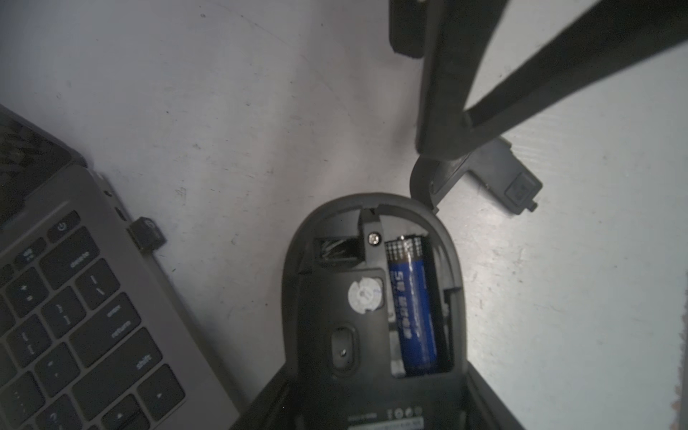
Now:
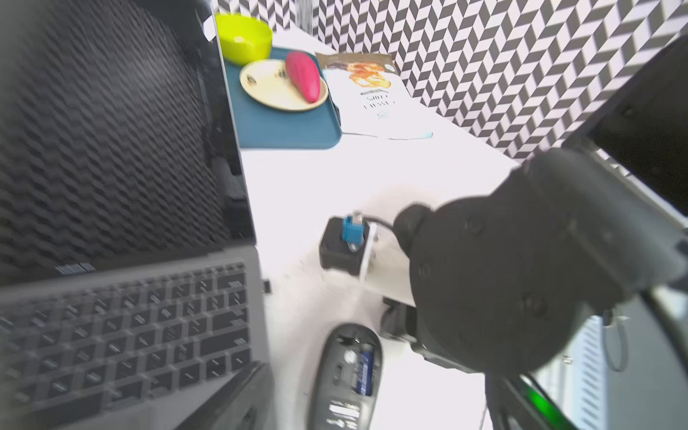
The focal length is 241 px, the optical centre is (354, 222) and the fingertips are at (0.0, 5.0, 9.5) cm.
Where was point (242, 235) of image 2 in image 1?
[28, 155]
